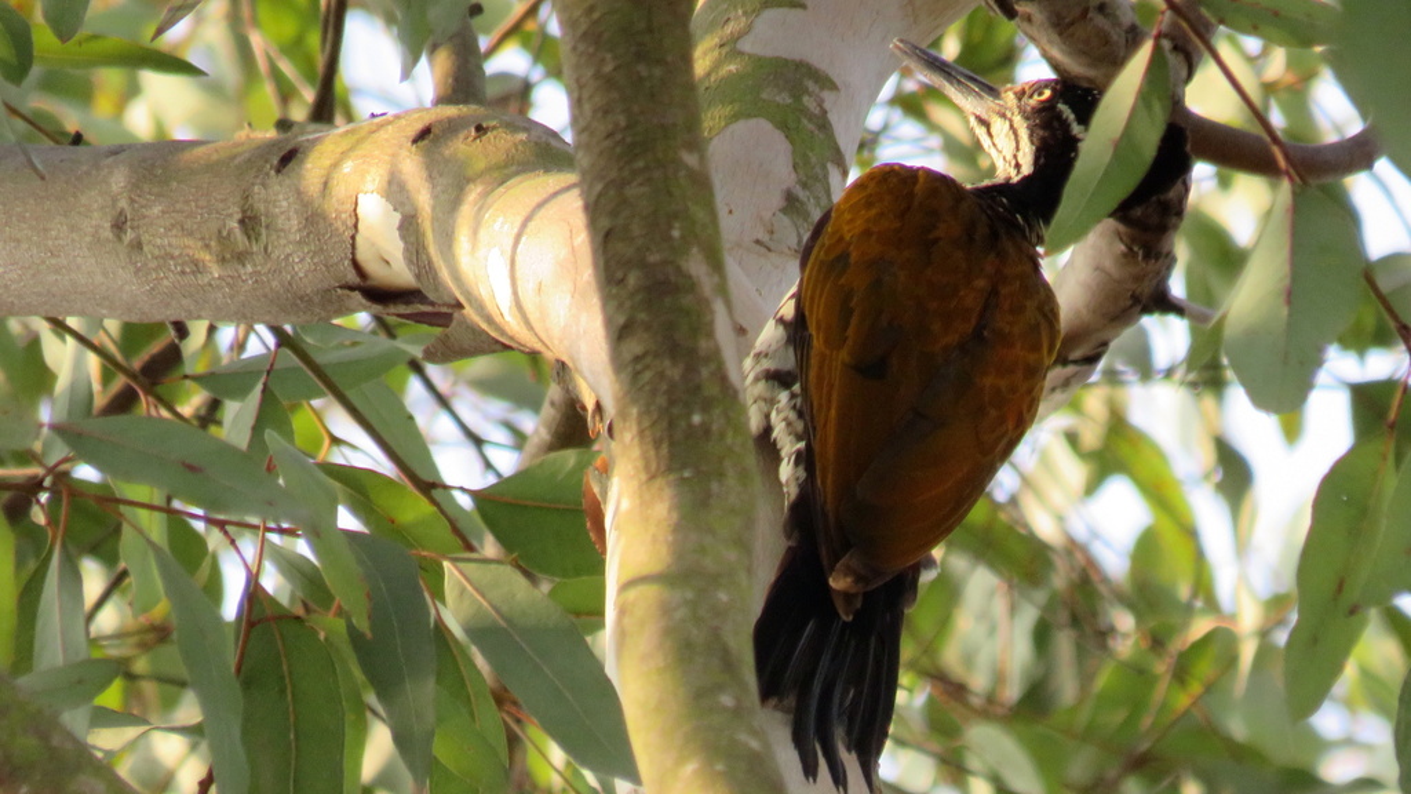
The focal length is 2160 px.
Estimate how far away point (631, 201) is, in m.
0.52
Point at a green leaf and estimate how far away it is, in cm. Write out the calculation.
Position in the image: (1335, 571)
Endpoints: (1301, 716), (1371, 439)
Size in pixels = √((1371 - 1301)² + (716 - 439)²) = 286 px
Physical size ≈ 9.7 cm
Depth = focal length · physical size / size in pixels = 2160 · 9.7 / 286 = 73.3 cm
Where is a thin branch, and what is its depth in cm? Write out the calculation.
Position in the image: (368, 430)
Endpoints: (273, 326), (473, 549)
Size in pixels = √((473 - 273)² + (549 - 326)²) = 300 px
Physical size ≈ 12.0 cm
Depth = focal length · physical size / size in pixels = 2160 · 12.0 / 300 = 86.4 cm
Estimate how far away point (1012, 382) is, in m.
0.81
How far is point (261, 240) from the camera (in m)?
0.76
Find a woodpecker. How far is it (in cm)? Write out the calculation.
Position in the image: (903, 396)
Endpoints: (802, 762), (1021, 86)
Size in pixels = √((1021 - 802)² + (762 - 86)²) = 711 px
Physical size ≈ 26.5 cm
Depth = focal length · physical size / size in pixels = 2160 · 26.5 / 711 = 80.5 cm
